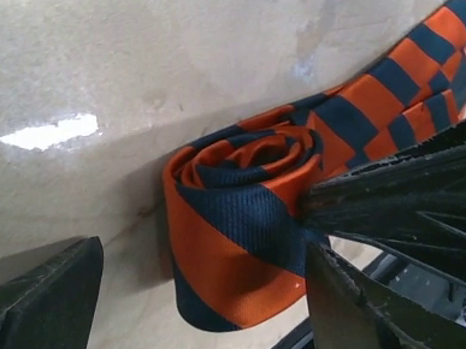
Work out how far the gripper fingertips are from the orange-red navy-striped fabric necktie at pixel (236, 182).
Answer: About 0.9 inches from the orange-red navy-striped fabric necktie at pixel (236, 182).
